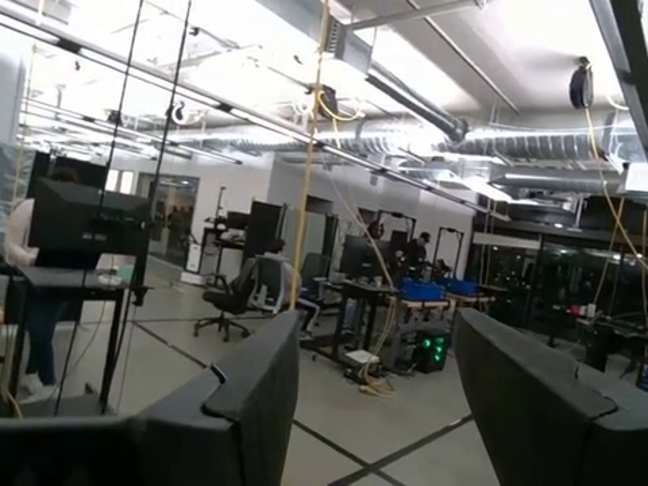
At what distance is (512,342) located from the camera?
0.270ft

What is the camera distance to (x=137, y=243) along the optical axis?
267.1cm

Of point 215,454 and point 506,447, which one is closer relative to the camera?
point 215,454

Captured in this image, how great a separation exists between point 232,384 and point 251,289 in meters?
5.518

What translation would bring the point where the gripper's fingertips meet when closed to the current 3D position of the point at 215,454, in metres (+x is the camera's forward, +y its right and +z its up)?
(-0.056, -0.026, -0.006)

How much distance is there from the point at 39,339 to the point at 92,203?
37.91 inches

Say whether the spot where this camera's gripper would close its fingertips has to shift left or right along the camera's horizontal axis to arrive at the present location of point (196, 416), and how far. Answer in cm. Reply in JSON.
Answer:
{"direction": "left", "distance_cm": 3.0}

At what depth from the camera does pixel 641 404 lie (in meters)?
0.059

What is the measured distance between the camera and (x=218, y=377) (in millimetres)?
69

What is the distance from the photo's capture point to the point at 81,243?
2.535 m

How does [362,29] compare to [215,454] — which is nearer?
[215,454]

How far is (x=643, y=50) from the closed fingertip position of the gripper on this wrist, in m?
2.037

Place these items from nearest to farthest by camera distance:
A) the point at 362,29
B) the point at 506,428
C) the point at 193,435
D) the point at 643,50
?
the point at 193,435 < the point at 506,428 < the point at 643,50 < the point at 362,29

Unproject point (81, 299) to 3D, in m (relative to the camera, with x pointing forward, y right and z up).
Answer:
(2.489, -1.371, -0.318)

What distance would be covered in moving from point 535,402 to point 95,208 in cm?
279.5

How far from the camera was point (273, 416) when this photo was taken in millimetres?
79

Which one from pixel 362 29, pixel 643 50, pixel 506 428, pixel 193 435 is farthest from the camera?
pixel 362 29

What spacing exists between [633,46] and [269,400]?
203.7cm

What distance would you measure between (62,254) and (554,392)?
2945 millimetres

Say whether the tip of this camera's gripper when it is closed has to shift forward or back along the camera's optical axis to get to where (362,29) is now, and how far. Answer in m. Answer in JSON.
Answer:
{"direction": "forward", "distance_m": 3.373}

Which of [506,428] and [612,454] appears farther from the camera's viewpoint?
[506,428]

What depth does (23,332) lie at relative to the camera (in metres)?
2.626

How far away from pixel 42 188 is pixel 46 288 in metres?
0.536

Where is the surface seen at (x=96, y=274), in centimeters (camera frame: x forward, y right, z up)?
(264.0, -136.4, -19.1)

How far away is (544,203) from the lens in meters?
5.537

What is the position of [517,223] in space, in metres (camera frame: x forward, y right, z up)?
(5.712, 2.573, 0.259)

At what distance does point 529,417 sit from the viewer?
7.0 cm
